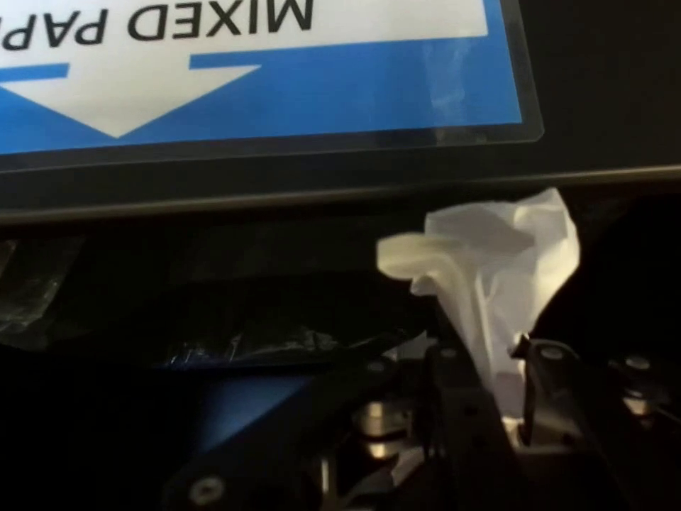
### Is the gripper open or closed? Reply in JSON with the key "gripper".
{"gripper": "closed"}

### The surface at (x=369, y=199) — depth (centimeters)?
18.2cm

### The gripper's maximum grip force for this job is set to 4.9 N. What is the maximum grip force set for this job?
The maximum grip force is set to 4.9 N.

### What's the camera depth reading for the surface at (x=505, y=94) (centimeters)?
18.8cm

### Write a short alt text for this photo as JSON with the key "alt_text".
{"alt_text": "A dark gripper holding a crumpled white piece of material near a blue and white sign"}

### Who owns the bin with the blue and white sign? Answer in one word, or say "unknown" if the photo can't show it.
Unknown

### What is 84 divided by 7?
84 divided by 7 is 12.

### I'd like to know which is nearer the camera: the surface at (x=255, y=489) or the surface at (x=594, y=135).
the surface at (x=255, y=489)

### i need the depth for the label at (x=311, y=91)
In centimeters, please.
19.5cm

